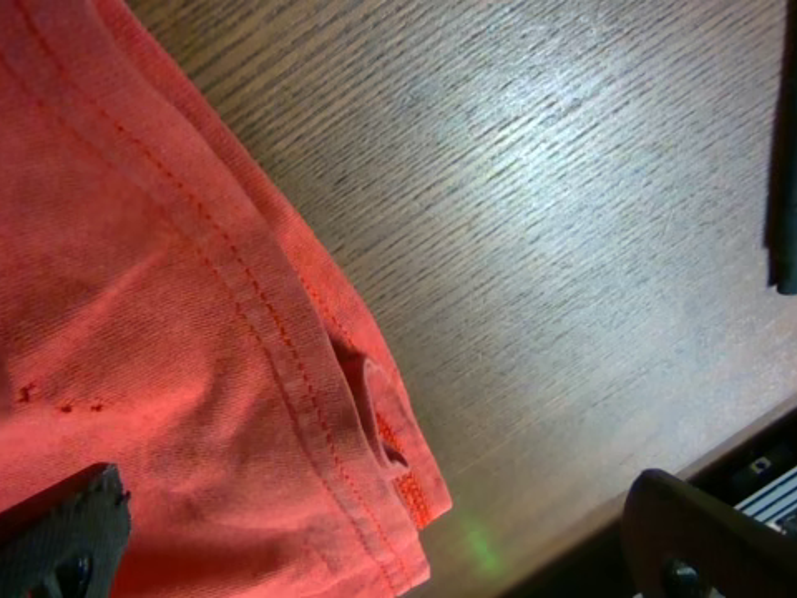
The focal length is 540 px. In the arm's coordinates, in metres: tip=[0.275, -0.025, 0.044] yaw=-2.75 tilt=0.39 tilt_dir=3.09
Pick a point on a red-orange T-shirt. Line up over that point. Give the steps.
Red-orange T-shirt: at (108, 314)
Spot straight below the gripper: (326, 379)
Error right in the image ≈ -0.040 m
Error up in the image ≈ 0.022 m
Image right, in the arm's axes = (cos(yaw), sin(yaw)) = (cos(-2.75), sin(-2.75)) = (-0.924, -0.382)
Image up, in the arm's axes = (-sin(yaw), cos(yaw)) = (0.382, -0.924)
Move = error right × image right + error up × image up = -0.040 × (-0.924, -0.382) + 0.022 × (0.382, -0.924) = (0.045, -0.005) m
New position = tip + move = (0.275, -0.025) + (0.045, -0.005) = (0.320, -0.030) m
Length of the move = √(0.045² + (-0.005)²) = 0.045 m
Lined up before the move (within 0.02 m)? 0.045 ≥ 0.02, so no
